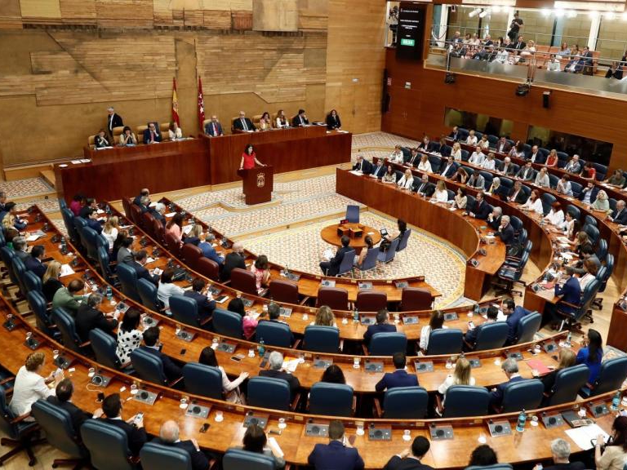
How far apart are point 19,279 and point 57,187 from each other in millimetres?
6290

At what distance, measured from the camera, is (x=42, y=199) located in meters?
15.4

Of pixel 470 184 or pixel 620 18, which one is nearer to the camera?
pixel 470 184

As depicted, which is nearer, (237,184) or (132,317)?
(132,317)

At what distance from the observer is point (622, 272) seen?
11.7m

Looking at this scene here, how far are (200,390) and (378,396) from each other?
2146 millimetres

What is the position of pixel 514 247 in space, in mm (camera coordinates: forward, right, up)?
(11931, 4343, -273)

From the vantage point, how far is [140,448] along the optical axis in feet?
18.5

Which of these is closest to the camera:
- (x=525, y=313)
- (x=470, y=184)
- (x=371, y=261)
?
(x=525, y=313)

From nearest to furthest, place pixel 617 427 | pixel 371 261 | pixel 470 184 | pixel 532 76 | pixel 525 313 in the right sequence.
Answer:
pixel 617 427, pixel 525 313, pixel 371 261, pixel 470 184, pixel 532 76

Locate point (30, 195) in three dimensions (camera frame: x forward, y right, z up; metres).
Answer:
(15.26, -7.38, 1.04)

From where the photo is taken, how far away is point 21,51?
51.0 feet

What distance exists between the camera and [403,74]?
76.4 feet

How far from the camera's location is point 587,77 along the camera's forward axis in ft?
55.8

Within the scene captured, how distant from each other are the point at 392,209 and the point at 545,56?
840 centimetres

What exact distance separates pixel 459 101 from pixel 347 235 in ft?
35.9

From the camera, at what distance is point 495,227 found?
41.7 ft

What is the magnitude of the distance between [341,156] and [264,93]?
359cm

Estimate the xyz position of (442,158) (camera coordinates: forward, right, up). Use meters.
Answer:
(16.83, 3.91, 2.31)

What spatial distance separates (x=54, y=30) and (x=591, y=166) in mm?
15508

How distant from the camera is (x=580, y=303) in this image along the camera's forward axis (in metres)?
9.46

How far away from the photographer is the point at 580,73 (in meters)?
17.3

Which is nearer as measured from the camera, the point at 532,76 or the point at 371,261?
the point at 371,261
